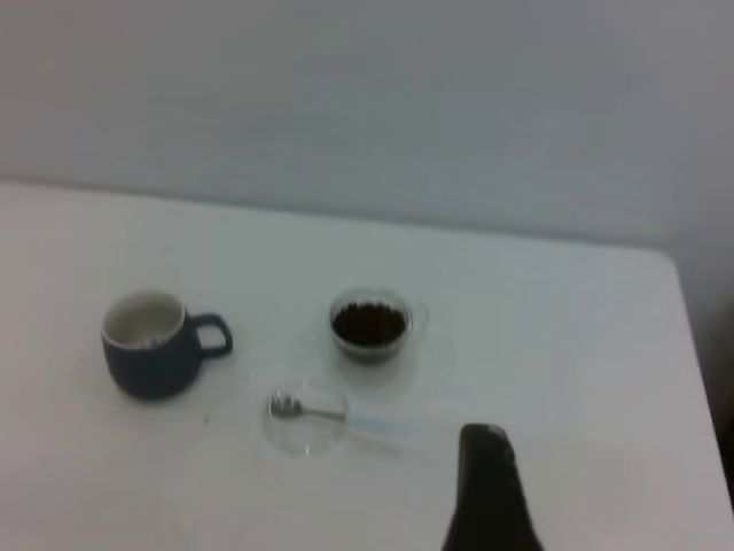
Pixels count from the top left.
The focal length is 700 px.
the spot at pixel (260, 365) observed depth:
29.3 inches
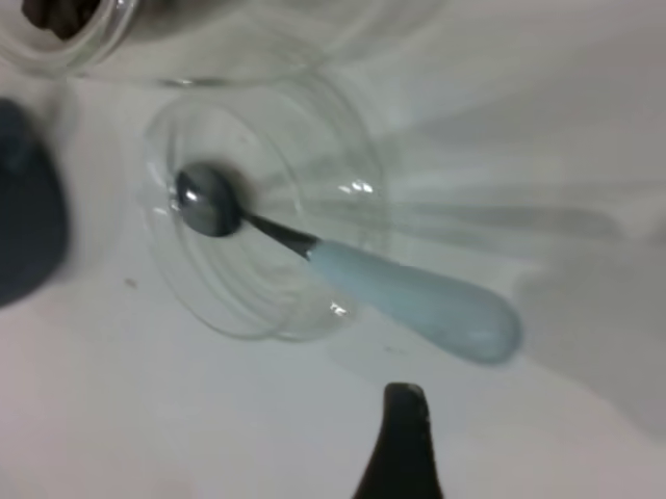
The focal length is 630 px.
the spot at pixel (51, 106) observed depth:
10.6 inches
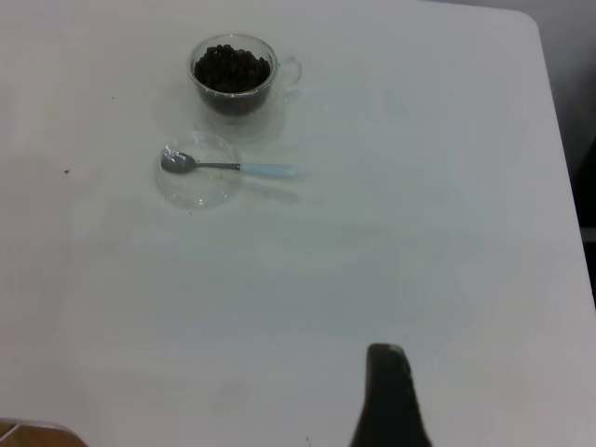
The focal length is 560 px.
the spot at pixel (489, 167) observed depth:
23.2 inches
